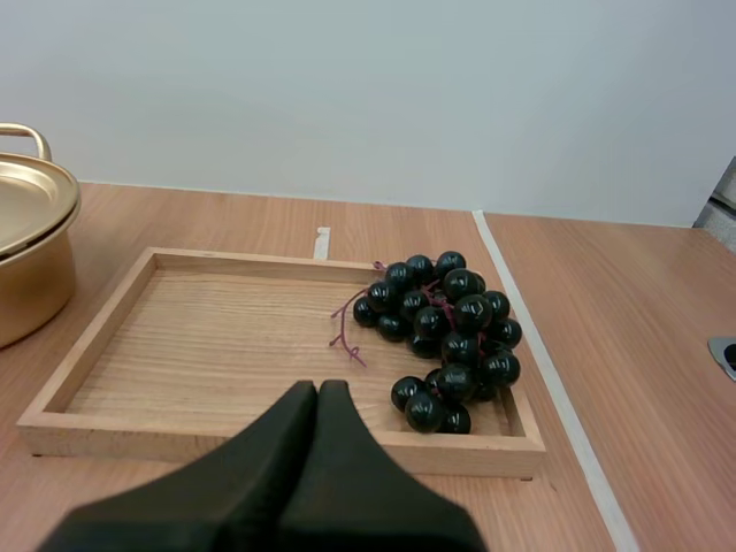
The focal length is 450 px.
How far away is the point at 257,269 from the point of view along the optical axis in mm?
340

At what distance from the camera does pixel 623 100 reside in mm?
424

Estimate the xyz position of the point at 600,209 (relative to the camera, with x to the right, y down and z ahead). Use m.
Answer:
(0.256, -0.079, 0.493)

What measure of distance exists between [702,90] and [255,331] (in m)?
0.47

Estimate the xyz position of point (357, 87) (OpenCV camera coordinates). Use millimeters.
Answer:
(-13, -179, 412)

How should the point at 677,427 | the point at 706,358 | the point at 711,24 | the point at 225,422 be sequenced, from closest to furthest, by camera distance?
the point at 225,422 < the point at 677,427 < the point at 706,358 < the point at 711,24

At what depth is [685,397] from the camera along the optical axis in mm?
296

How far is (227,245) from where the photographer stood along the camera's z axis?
392 mm

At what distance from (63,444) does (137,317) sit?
0.10 metres

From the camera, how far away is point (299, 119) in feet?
1.40

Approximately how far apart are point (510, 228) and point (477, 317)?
0.26 meters

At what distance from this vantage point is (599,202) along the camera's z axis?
1.601 ft

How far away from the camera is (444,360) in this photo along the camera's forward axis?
254 millimetres

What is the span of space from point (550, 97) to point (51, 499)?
0.47 meters

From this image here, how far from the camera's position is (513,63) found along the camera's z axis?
1.321ft

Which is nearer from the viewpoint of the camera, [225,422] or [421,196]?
[225,422]

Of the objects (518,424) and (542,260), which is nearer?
(518,424)

